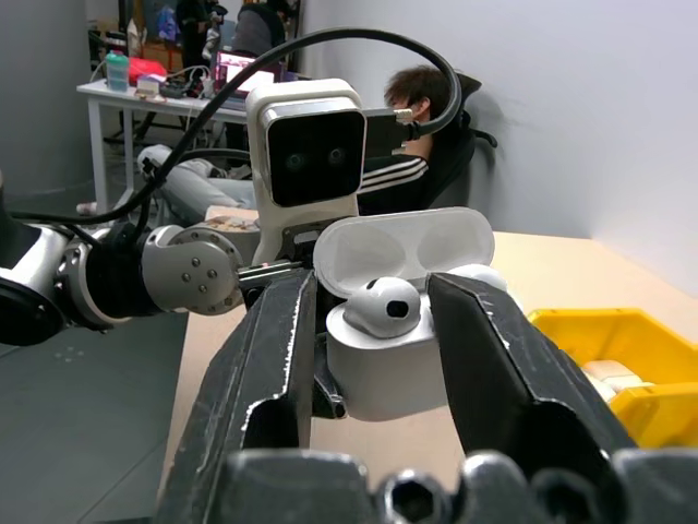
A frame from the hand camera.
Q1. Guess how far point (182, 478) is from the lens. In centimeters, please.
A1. 5.2 centimeters.

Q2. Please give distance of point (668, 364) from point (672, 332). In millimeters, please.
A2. 32 millimeters.

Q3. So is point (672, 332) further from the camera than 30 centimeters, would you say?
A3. Yes.

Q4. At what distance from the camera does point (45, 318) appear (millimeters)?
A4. 259 millimeters.

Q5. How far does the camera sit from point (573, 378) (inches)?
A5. 2.4 inches.

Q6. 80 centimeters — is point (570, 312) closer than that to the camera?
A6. Yes.

